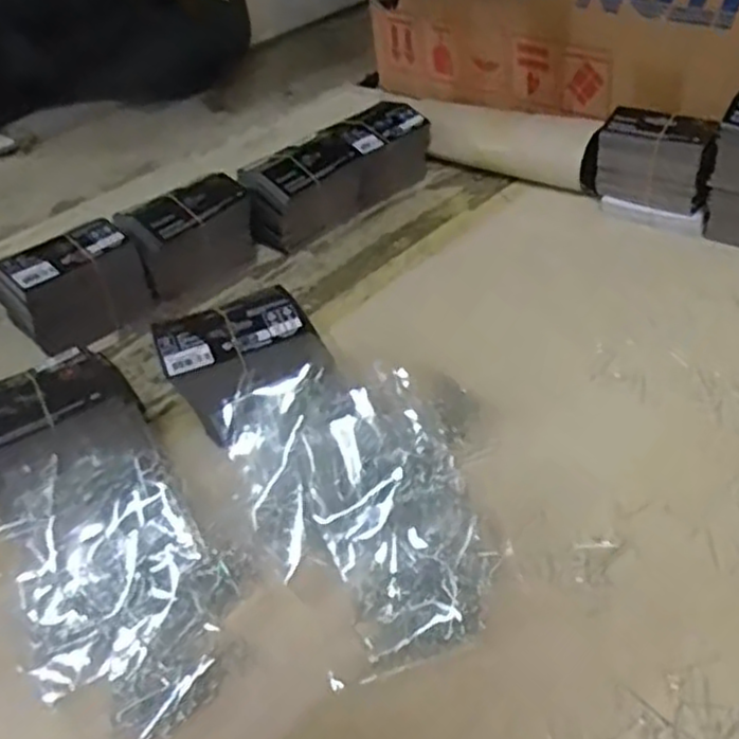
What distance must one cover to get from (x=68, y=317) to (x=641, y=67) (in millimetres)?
612

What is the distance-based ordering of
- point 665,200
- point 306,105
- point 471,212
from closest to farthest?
point 665,200, point 471,212, point 306,105

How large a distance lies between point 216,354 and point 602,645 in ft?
0.982

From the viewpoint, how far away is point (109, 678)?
419 millimetres

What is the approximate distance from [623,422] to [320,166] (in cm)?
37.6

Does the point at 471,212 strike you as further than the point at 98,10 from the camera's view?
No

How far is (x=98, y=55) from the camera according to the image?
3.825ft

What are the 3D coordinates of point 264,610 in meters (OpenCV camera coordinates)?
(-0.058, 0.135, 0.443)

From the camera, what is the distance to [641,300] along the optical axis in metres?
0.617

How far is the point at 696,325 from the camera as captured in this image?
58.8 centimetres

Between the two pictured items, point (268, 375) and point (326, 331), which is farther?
point (326, 331)

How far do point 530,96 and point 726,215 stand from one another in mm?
332

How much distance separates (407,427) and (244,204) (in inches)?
12.27

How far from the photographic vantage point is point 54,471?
48.7 cm

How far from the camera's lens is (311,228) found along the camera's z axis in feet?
2.443

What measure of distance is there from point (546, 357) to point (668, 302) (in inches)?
4.92

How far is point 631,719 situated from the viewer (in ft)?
1.222

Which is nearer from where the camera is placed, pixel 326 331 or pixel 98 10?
pixel 326 331

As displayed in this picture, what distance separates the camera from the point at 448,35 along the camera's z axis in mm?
922

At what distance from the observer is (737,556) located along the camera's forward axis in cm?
43.1

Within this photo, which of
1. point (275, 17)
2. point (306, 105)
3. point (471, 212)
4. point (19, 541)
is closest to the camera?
point (19, 541)

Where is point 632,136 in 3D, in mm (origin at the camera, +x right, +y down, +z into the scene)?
(240, -214, 681)

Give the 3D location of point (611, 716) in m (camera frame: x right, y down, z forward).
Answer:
(0.119, 0.169, 0.375)
